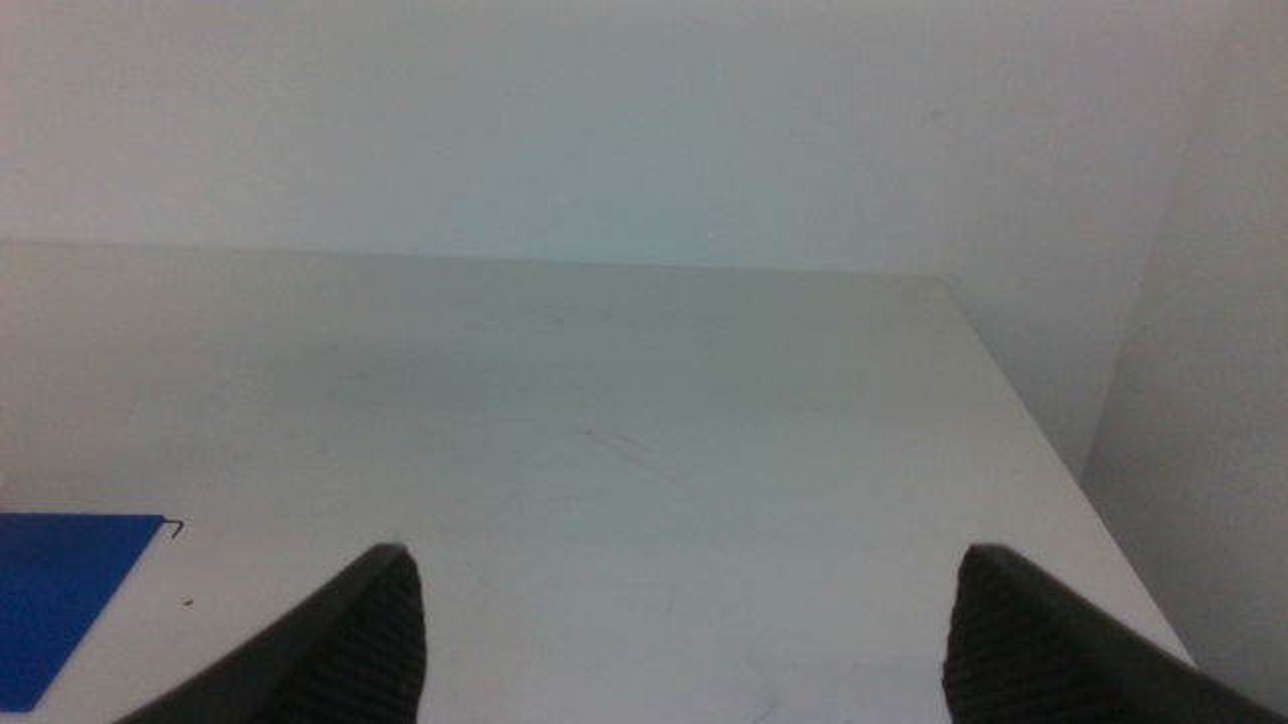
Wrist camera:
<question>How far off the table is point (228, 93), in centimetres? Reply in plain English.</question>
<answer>Its height is 11.7 cm.</answer>
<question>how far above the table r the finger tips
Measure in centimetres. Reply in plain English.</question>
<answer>I'd estimate 15.7 cm.</answer>
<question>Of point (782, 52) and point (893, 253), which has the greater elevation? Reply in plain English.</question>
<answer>Point (782, 52) is higher.</answer>
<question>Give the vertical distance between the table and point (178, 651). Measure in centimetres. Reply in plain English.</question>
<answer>Its height is 0.0 cm.</answer>
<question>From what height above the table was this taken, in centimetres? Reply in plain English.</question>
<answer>The camera is at 23.9 cm.</answer>
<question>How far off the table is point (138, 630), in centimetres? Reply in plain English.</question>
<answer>It's 0.0 cm up.</answer>
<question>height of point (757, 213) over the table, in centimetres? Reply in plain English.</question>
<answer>Its height is 4.4 cm.</answer>
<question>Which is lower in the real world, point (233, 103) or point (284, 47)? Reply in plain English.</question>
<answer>It's point (233, 103).</answer>
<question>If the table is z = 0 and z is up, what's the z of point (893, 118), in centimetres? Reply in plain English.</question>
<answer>Its height is 11.3 cm.</answer>
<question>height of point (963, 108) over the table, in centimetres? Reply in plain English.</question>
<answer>It's 12.1 cm up.</answer>
